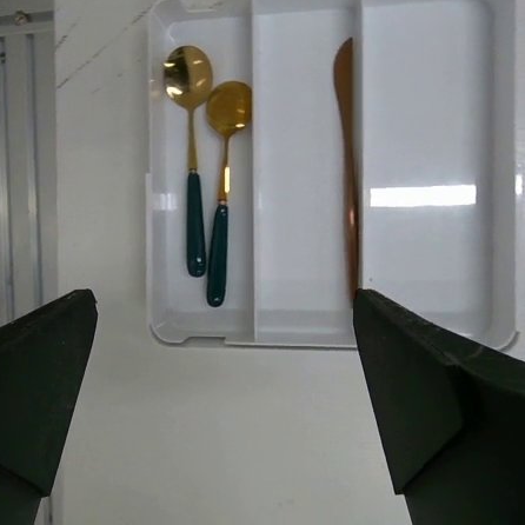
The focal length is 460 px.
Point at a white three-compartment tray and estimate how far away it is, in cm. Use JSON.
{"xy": [436, 137], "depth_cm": 35.7}
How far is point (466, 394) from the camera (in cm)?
7.5
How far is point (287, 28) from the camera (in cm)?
36.8
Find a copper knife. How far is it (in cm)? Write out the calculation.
Pixel: (346, 172)
Edges: (342, 44), (351, 300)
Apparent size = sqrt((351 - 342)^2 + (300 - 44)^2) = 256 px
Actual size ≈ 20.3 cm
Distance = focal length * actual size / apparent size = 460 * 20.3 / 256 = 36.5 cm
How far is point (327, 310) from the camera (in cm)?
37.1
